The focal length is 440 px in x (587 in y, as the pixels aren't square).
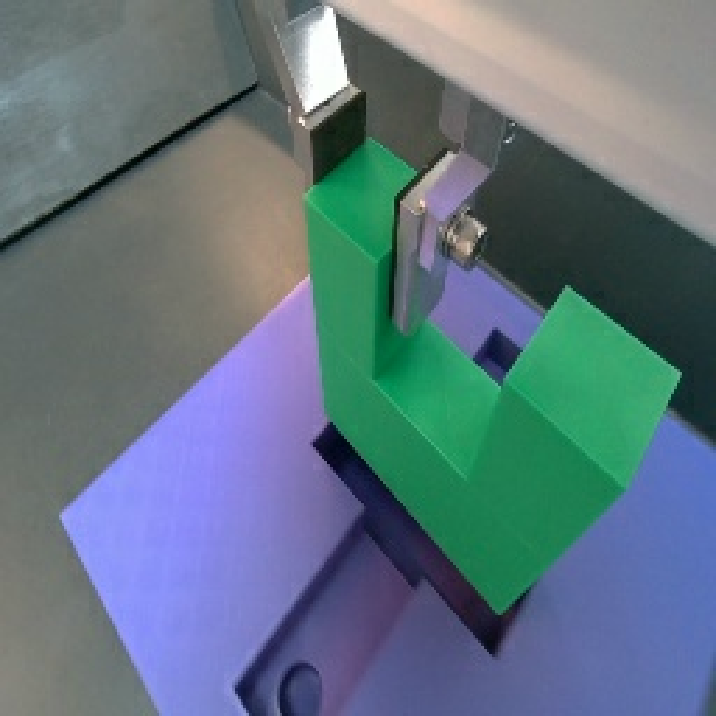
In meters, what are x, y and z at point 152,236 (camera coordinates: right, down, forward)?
(-0.162, -0.075, 0.355)

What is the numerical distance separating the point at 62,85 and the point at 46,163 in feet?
0.18

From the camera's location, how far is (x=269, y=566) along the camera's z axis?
0.607ft

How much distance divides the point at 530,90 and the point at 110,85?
1.403ft

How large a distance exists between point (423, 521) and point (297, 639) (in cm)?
6.7

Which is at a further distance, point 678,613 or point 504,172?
point 504,172

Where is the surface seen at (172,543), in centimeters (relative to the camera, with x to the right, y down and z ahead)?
(-7.8, 6.1, 18.9)

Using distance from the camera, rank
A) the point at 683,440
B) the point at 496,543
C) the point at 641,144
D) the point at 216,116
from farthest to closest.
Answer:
the point at 216,116 > the point at 683,440 > the point at 496,543 > the point at 641,144

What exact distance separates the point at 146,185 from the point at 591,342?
1.254 ft

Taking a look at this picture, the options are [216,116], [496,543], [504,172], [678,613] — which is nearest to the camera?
[496,543]

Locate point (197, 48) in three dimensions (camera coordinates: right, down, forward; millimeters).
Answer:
(-150, -227, 424)

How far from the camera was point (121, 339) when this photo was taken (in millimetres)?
308

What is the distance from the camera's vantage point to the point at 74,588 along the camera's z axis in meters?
0.23

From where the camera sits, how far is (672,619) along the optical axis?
175 millimetres

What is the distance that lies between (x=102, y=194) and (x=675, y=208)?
1.392ft

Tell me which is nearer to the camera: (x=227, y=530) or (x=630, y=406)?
(x=630, y=406)

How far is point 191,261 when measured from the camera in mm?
342

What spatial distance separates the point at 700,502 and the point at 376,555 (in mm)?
149

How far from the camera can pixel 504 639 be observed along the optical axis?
17.5 cm

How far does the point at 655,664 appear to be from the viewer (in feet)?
0.55

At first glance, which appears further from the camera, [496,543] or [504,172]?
[504,172]

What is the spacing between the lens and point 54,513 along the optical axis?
0.25 meters

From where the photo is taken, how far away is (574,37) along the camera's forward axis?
6.0 centimetres
